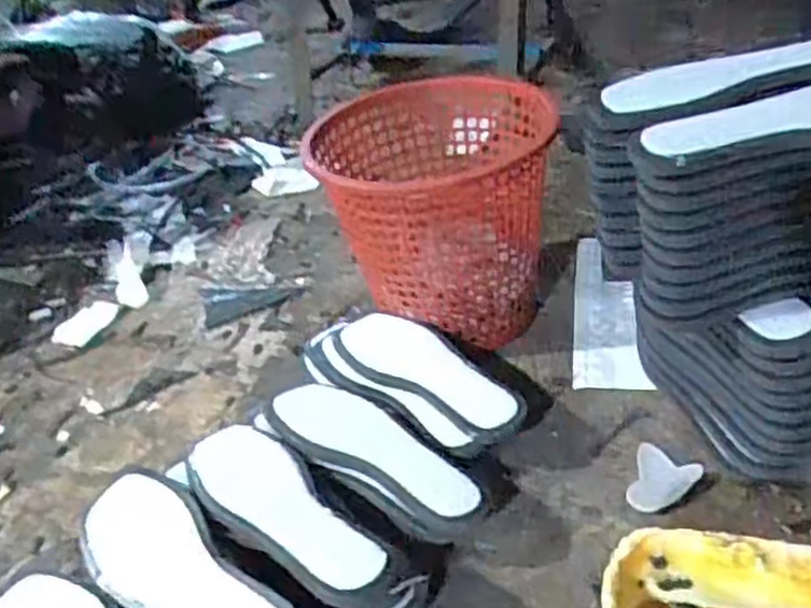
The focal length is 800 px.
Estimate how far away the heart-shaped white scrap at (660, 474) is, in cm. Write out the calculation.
Endpoints: (637, 449), (703, 477)
Physical size: about 6.2 cm
Apparent size = sqrt((703 - 637)^2 + (477 - 449)^2) = 72 px
Distance = focal length * physical size / apparent size = 800 * 6.2 / 72 = 68.9 cm
